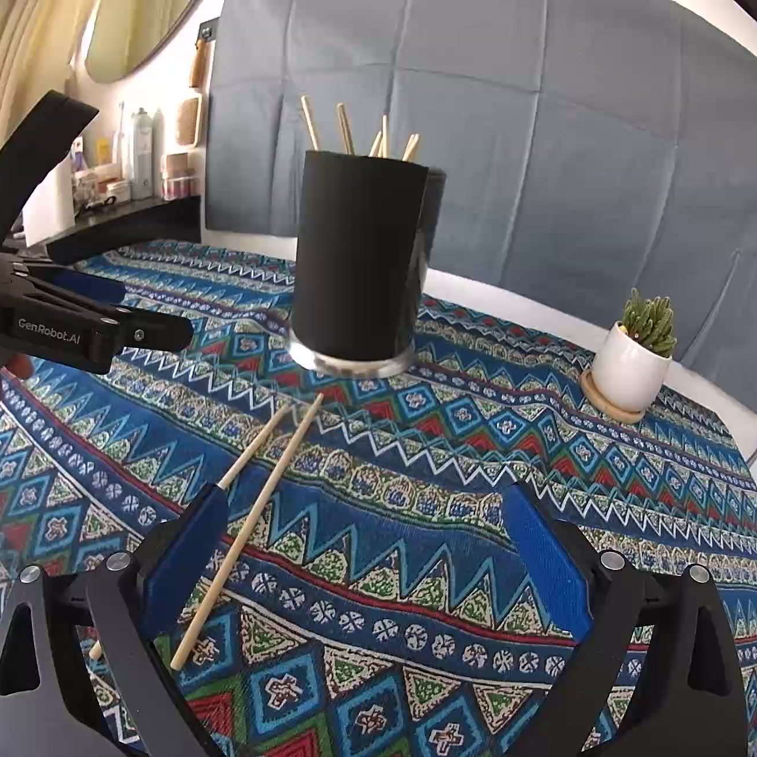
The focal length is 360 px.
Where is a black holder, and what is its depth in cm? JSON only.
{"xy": [369, 213], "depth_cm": 21.3}
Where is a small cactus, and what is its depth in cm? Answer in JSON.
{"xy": [647, 324], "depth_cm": 25.2}
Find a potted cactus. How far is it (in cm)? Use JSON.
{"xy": [635, 356], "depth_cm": 25.4}
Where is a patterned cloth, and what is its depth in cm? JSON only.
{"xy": [379, 621], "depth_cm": 13.5}
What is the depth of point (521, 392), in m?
0.293
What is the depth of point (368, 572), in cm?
15.6
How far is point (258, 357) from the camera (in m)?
0.287
